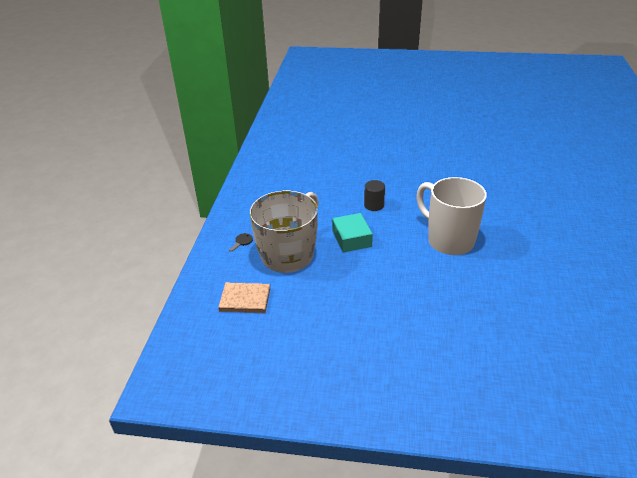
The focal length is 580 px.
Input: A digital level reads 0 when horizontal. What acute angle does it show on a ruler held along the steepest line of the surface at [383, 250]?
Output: Around 0°
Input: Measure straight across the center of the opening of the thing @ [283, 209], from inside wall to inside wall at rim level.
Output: Around 0.09 m
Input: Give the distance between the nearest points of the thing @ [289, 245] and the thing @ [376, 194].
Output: Around 0.09 m
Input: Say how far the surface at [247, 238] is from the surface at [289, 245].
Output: Around 0.12 m
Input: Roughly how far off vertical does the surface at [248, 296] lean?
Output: Around 90°
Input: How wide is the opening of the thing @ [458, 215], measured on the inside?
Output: Around 0.07 m
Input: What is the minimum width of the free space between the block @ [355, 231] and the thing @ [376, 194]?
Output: Around 0.04 m
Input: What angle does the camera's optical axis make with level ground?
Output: Around 39°
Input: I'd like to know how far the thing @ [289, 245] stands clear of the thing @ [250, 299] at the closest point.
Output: Around 0.03 m
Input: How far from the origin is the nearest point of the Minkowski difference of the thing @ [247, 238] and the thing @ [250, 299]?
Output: Around 0.08 m
